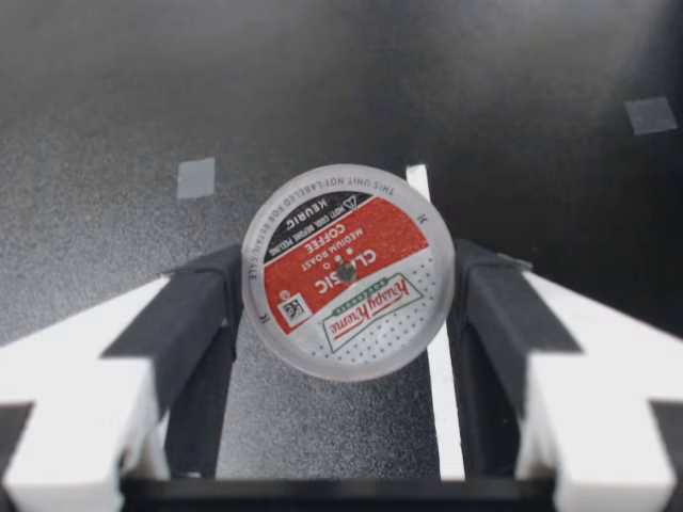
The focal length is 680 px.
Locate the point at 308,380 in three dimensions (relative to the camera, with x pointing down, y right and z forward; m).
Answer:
(0.045, -0.012, 0.267)

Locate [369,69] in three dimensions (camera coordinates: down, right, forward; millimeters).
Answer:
(-96, 15, 334)

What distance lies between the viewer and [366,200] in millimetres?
123

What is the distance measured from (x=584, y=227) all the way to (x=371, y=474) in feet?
0.433

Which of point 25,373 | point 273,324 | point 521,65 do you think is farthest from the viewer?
point 521,65

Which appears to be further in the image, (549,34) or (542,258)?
(549,34)

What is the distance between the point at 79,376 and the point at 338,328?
58 mm

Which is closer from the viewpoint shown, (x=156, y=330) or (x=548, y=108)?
(x=156, y=330)

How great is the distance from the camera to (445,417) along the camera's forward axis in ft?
0.830

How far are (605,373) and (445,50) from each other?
29.1 centimetres

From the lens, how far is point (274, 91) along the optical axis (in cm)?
33.6

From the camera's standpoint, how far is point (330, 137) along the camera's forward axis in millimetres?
319

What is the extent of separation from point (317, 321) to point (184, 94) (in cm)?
25.3

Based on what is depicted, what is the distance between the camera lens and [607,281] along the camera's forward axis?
26.8cm

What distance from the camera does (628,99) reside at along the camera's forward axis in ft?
1.004

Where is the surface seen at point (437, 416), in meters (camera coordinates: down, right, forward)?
(0.056, 0.037, 0.253)

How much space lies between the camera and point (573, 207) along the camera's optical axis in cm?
28.5

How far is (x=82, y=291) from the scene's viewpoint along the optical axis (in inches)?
11.82

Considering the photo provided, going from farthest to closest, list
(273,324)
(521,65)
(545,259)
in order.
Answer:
1. (521,65)
2. (545,259)
3. (273,324)

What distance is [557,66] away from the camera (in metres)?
0.319

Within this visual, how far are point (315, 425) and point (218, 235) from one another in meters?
0.097

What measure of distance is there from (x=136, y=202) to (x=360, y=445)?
0.155 m

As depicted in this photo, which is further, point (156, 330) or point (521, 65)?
point (521, 65)
